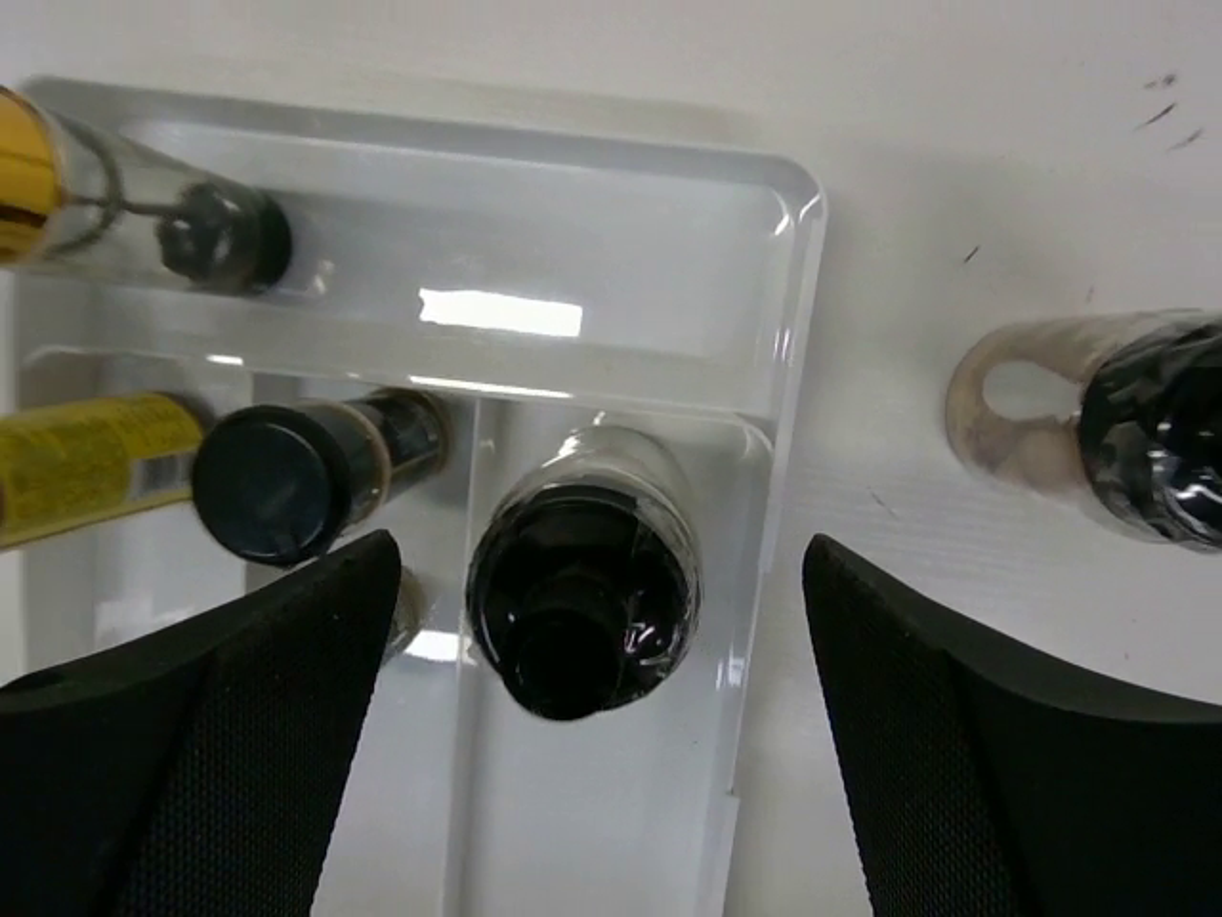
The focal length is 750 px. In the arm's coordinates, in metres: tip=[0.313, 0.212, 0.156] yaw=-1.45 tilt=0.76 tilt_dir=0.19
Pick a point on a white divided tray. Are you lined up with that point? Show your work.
White divided tray: pixel (562, 285)
Going straight down, the gripper lands at: (604, 536)
Error right in the picture ≈ -0.029 m
Error up in the picture ≈ 0.066 m
Picture right, in the arm's axes = (cos(yaw), sin(yaw)) = (cos(-1.45), sin(-1.45)) = (0.121, -0.993)
Picture up, in the arm's axes = (-sin(yaw), cos(yaw)) = (0.993, 0.121)
Move = error right * picture right + error up * picture up = -0.029 * (0.121, -0.993) + 0.066 * (0.993, 0.121) = (0.062, 0.037) m
Target = tip + move = (0.313, 0.212) + (0.062, 0.037) = (0.375, 0.249) m
Distance to move = sqrt(0.062^2 + 0.037^2) = 0.072 m
Lined up (within 0.02 m)? 0.072 >= 0.02, so no
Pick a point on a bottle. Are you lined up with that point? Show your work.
Bottle: pixel (100, 459)
Going straight down, the gripper lands at: (604, 536)
Error right in the picture ≈ -0.161 m
Error up in the picture ≈ 0.007 m
Picture right, in the arm's axes = (cos(yaw), sin(yaw)) = (cos(-1.45), sin(-1.45)) = (0.121, -0.993)
Picture up, in the arm's axes = (-sin(yaw), cos(yaw)) = (0.993, 0.121)
Move = error right * picture right + error up * picture up = -0.161 * (0.121, -0.993) + 0.007 * (0.993, 0.121) = (-0.013, 0.161) m
Target = tip + move = (0.313, 0.212) + (-0.013, 0.161) = (0.300, 0.373) m
Distance to move = sqrt((-0.013)^2 + 0.161^2) = 0.162 m
Lined up (within 0.02 m)? 0.162 >= 0.02, so no
